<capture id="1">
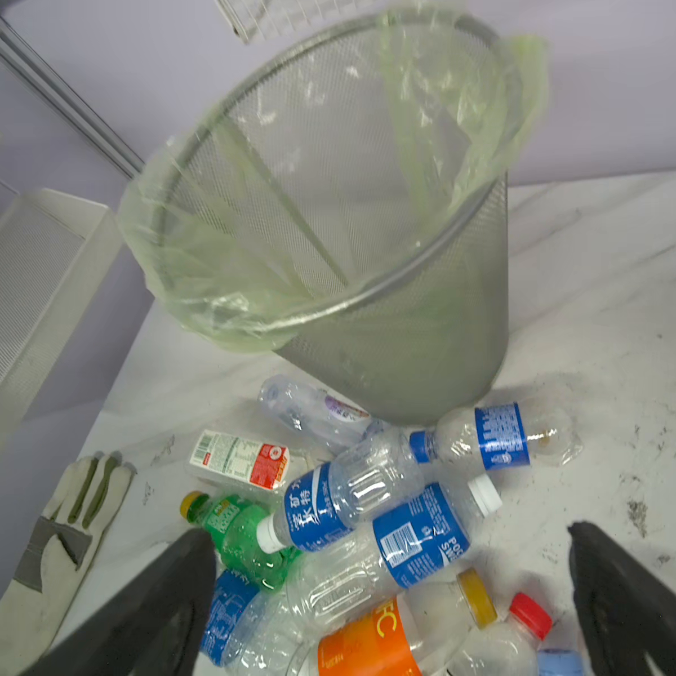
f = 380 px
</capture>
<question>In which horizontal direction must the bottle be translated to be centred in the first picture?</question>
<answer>Right</answer>
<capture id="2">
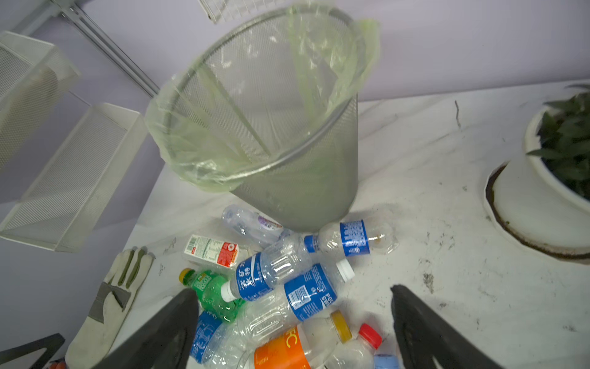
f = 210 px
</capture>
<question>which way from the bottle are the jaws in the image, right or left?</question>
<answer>Right</answer>
